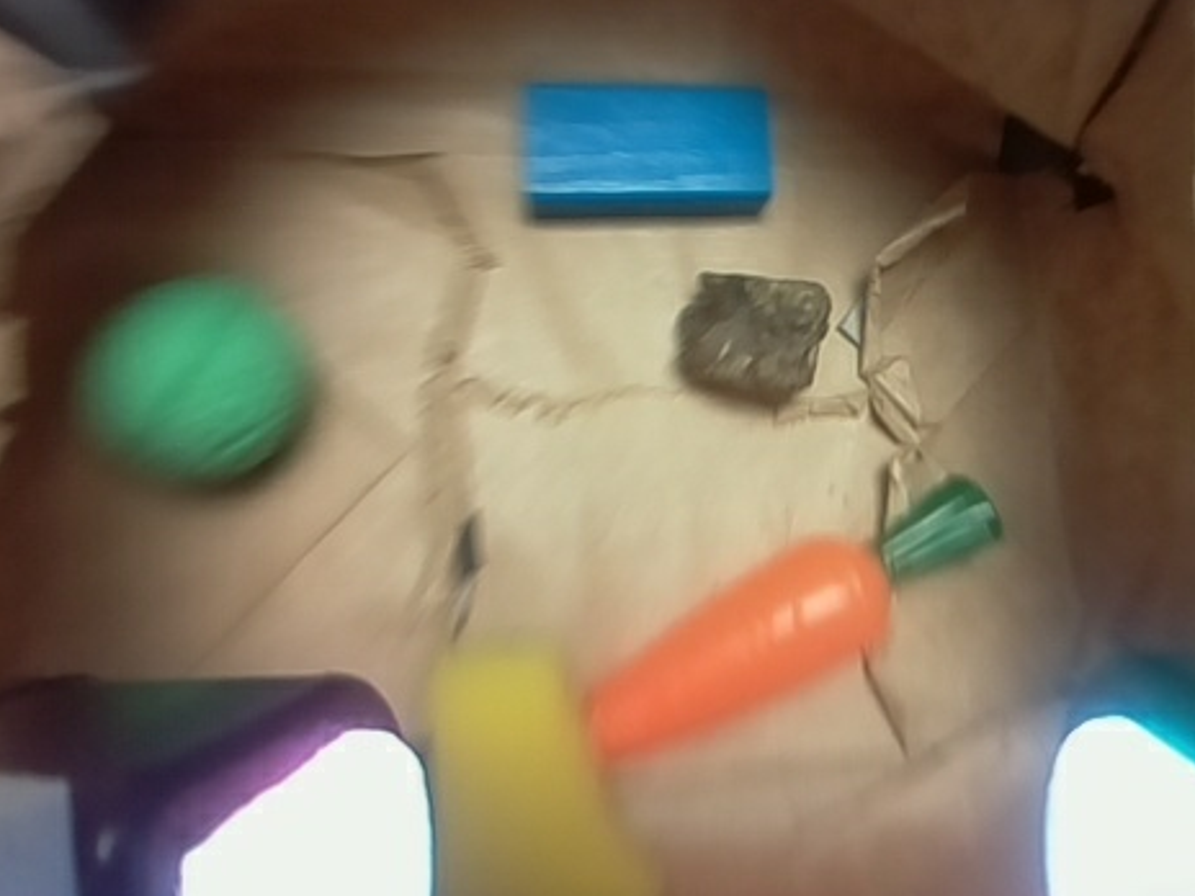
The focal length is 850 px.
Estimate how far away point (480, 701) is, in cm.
17.8
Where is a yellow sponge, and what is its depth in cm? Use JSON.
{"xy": [531, 784], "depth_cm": 17.5}
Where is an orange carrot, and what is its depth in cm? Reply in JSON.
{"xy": [745, 644], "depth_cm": 19.2}
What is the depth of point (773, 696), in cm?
19.7
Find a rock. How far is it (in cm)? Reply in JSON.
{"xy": [753, 333], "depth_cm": 20.3}
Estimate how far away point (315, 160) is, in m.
0.199
